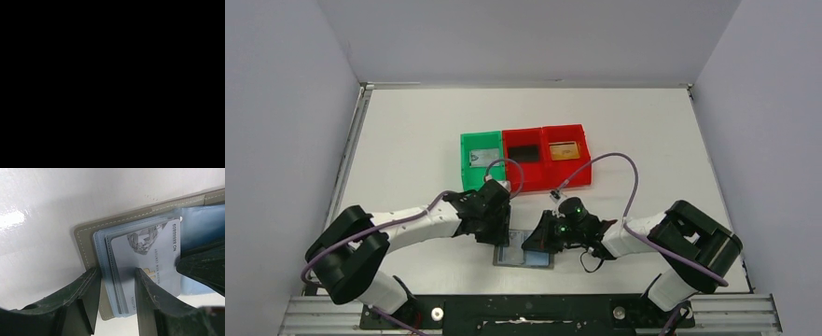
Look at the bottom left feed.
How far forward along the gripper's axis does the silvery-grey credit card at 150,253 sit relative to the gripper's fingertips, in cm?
0.8cm
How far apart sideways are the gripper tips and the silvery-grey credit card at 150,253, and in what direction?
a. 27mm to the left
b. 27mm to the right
b
